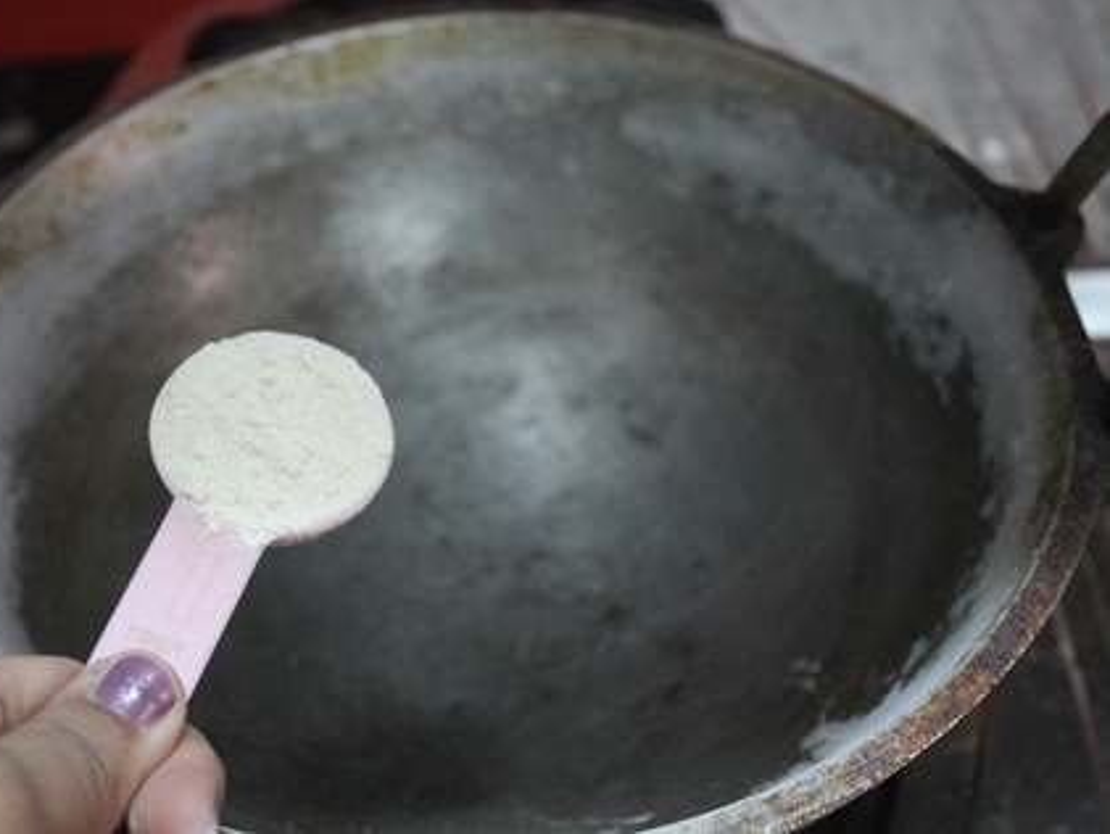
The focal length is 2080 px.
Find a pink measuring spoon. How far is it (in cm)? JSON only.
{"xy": [246, 481], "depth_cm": 35.6}
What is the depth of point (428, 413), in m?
0.466
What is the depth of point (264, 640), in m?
0.430
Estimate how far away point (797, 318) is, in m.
0.444
